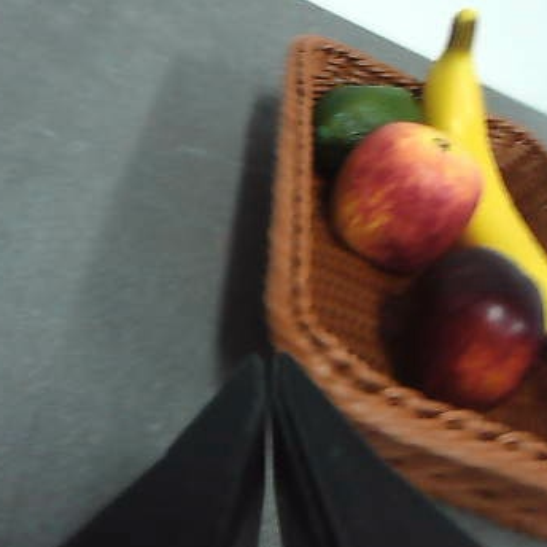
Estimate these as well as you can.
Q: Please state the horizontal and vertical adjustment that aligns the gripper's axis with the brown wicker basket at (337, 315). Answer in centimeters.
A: right: 3.0 cm and down: 9.1 cm
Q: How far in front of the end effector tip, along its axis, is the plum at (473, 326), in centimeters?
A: 14.2 cm
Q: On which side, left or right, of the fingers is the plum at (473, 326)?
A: right
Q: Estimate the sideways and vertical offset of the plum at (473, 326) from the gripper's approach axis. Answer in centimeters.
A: right: 7.8 cm and down: 7.3 cm
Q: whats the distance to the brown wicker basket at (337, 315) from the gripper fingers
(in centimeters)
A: 20.7 cm
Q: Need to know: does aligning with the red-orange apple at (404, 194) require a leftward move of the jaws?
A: no
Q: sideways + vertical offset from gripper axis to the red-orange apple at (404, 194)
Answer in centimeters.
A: right: 6.2 cm and down: 4.3 cm
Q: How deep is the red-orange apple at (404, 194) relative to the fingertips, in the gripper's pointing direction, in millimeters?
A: 212 mm
